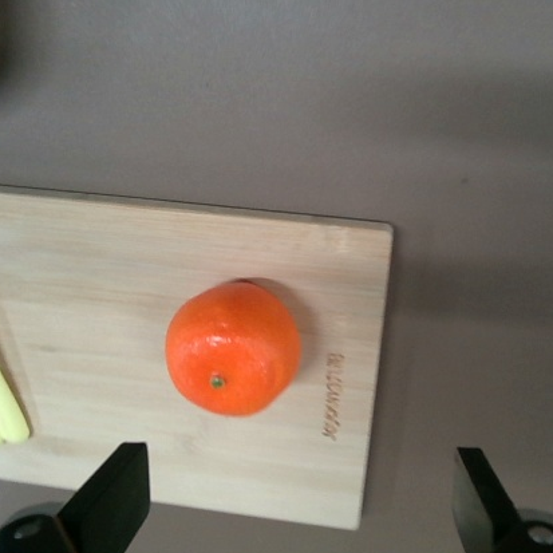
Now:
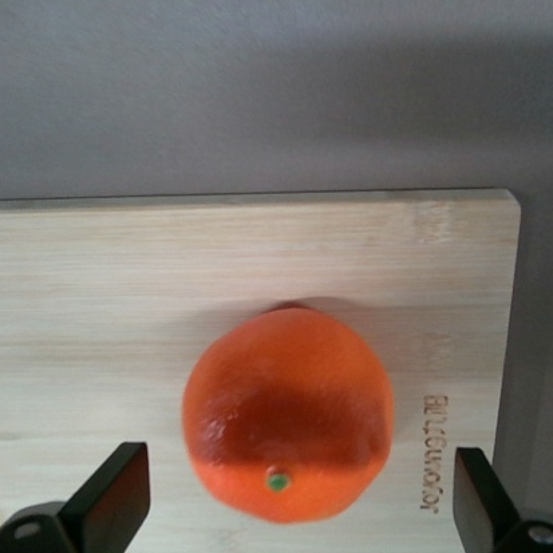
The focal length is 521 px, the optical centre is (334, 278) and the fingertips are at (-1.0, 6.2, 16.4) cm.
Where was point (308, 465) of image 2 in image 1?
[237, 376]
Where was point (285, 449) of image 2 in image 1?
[223, 364]
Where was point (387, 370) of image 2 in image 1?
[302, 332]
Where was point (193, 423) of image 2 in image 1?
[171, 347]
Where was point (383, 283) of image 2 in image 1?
[304, 274]
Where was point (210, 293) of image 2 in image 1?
[193, 267]
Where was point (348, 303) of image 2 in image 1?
[280, 284]
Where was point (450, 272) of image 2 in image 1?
[346, 272]
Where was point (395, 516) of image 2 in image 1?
[305, 438]
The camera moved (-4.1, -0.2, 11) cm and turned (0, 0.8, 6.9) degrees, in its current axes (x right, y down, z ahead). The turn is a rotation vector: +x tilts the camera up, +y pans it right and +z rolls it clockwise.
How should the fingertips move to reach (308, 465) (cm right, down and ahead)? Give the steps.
In image 1: (237, 376)
Lens distortion: small
With the camera's turn undone = (237, 376) rotated by (0, -0.8, -6.9) degrees = (242, 388)
Parallax in y = 388 - 465 = -77 px
Pixels from centre = 388 - 278 = 110 px
Depth = (focal length * move down - pixels from centre * move ahead) / parallax = (521 * (-0.2) - 110 * 11) / (-77) = (-104.2 - 1210) / (-77) = -1314.2 / (-77) = 17.1 cm
Right of the camera = (x - centre x) * depth / focal length = (308 - 334) * 17.1 / 521 = -0.9 cm
Down from the camera = (y - centre y) * depth / focal length = (465 - 278) * 17.1 / 521 = 6.1 cm
Offset = (right, down, depth) - fingertips = (-0.9, 6.1, 17.1) - (-1.0, 6.2, 16.4) = (0.1, -0.1, 0.7) cm
Between the fingers? maybe
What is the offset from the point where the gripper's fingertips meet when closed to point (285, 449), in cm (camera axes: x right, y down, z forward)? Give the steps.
In image 1: (223, 364)
Lens distortion: small
With the camera's turn undone = (223, 364) rotated by (0, -0.8, -6.9) degrees = (227, 377)
Parallax in y = 377 - 449 = -72 px
Pixels from centre = 377 - 278 = 99 px
Depth = (focal length * move down - pixels from centre * move ahead) / parallax = (521 * (-0.2) - 99 * 11) / (-72) = (-104.2 - 1089) / (-72) = -1193.2 / (-72) = 16.6 cm
Right of the camera = (x - centre x) * depth / focal length = (285 - 334) * 16.6 / 521 = -1.6 cm
Down from the camera = (y - centre y) * depth / focal length = (449 - 278) * 16.6 / 521 = 5.4 cm
Offset = (right, down, depth) - fingertips = (-1.6, 5.4, 16.6) - (-1.0, 6.2, 16.4) = (-0.6, -0.8, 0.2) cm
Between the fingers? yes
